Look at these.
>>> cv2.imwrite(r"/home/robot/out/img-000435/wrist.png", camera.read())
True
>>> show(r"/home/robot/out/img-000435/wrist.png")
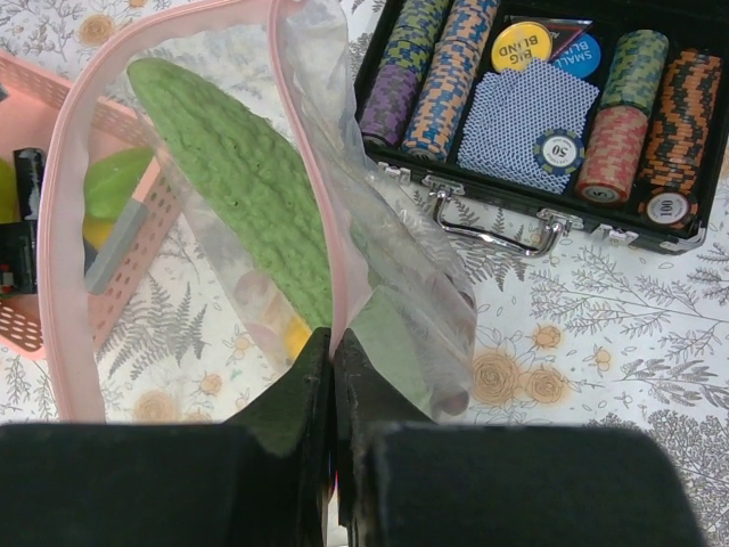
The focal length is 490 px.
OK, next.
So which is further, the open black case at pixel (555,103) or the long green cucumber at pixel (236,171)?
It would be the open black case.
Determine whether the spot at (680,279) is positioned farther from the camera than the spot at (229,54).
No.
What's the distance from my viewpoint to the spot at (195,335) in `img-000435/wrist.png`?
Estimated at 430 millimeters.
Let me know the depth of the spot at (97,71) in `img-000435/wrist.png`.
The spot at (97,71) in `img-000435/wrist.png` sits about 149 millimeters away.
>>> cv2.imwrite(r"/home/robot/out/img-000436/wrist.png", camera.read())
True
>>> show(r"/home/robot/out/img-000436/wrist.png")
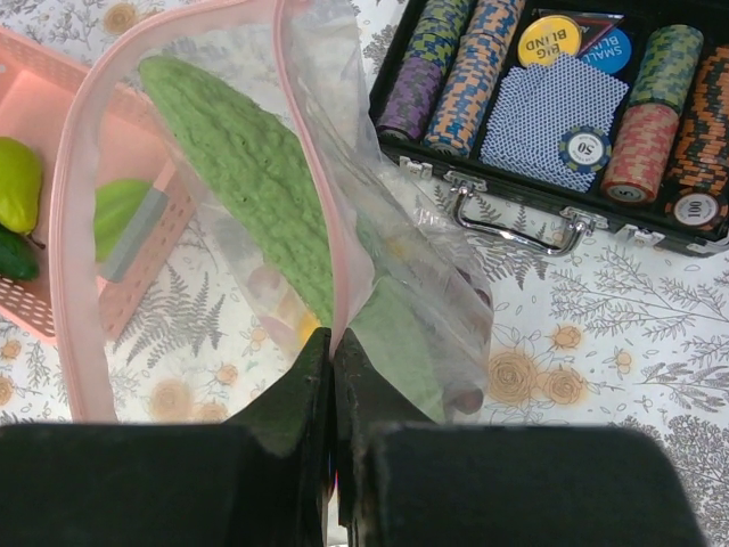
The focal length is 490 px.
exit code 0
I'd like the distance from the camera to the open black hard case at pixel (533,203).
It's roughly 407 millimeters from the lens.
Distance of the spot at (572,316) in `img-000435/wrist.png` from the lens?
Somewhere near 412 millimeters.
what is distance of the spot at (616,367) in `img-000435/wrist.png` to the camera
I'd estimate 401 millimeters.
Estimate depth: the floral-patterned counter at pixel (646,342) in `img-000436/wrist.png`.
About 398 millimeters from the camera.
